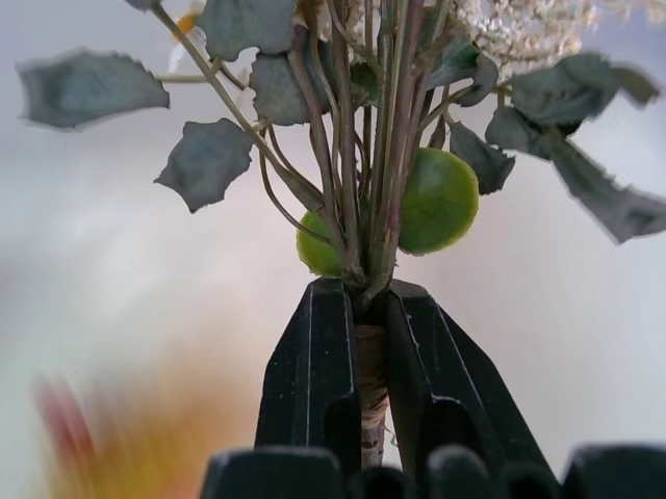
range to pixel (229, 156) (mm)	104
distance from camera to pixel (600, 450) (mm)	52
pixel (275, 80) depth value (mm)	97
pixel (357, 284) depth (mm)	91
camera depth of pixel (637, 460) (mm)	49
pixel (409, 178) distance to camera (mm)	99
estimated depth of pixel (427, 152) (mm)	101
